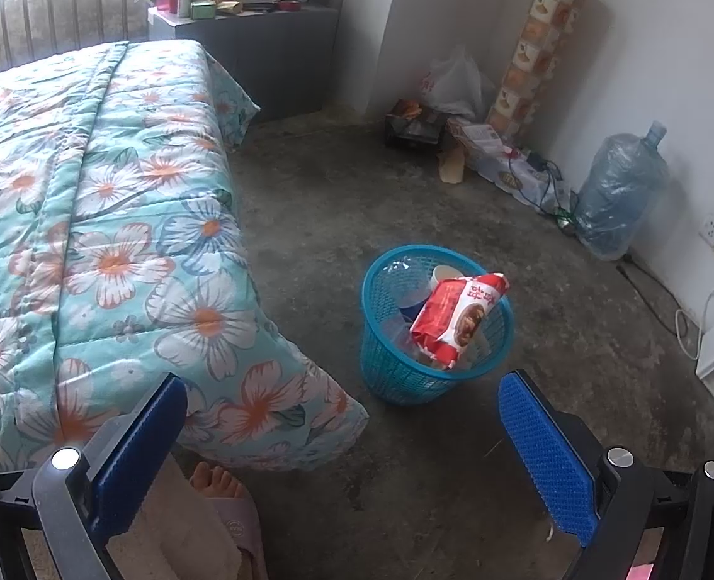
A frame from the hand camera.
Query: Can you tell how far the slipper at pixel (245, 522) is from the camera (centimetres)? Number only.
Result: 47.4
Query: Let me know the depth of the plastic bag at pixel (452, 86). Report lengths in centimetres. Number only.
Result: 127.2
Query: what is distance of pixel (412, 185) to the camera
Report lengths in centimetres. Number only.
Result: 114.3
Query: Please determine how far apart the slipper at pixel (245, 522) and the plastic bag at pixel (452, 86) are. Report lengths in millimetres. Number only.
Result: 1452
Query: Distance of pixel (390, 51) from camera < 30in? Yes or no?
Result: no
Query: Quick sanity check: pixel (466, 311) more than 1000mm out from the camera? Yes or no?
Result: no
